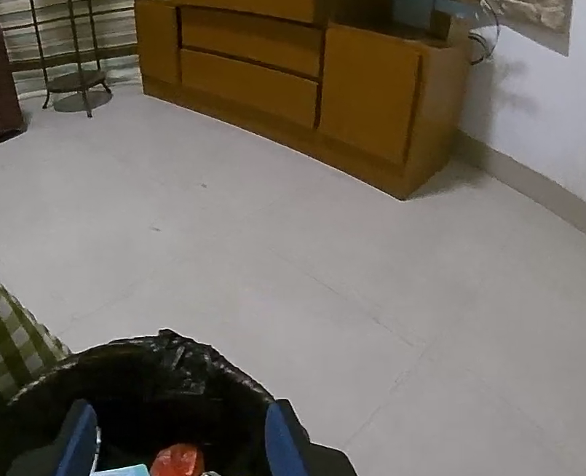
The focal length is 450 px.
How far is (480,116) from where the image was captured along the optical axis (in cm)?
162.2

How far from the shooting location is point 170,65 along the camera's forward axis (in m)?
1.808

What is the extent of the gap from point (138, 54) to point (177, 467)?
2.025 m

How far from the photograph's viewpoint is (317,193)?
1.418 meters

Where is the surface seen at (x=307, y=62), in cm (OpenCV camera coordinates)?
(7.1, -57.1, 139.6)

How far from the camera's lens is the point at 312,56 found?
1.370 meters

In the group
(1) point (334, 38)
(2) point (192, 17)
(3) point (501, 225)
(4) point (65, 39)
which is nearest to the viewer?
(1) point (334, 38)

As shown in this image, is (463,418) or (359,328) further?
(359,328)

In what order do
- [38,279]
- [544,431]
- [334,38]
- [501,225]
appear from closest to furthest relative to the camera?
[544,431] < [38,279] < [334,38] < [501,225]

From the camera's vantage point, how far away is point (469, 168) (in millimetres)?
1709

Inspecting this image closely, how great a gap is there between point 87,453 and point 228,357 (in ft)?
2.696

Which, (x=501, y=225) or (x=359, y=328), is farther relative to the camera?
(x=501, y=225)

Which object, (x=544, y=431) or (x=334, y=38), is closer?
(x=544, y=431)

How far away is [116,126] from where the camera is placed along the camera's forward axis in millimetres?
1734

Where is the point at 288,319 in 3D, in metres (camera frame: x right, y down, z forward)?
(-0.008, 0.179, 0.982)

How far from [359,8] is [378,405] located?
47.57 inches

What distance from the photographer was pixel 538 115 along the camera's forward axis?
1.460 meters

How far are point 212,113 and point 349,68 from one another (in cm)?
70.9

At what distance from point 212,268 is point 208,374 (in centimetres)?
82.1

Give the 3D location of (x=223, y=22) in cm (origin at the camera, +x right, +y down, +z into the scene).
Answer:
(-21.1, -79.9, 151.8)

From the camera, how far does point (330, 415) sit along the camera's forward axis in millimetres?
800

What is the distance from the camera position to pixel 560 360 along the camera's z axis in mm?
980

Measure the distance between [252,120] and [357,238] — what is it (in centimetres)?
70.4
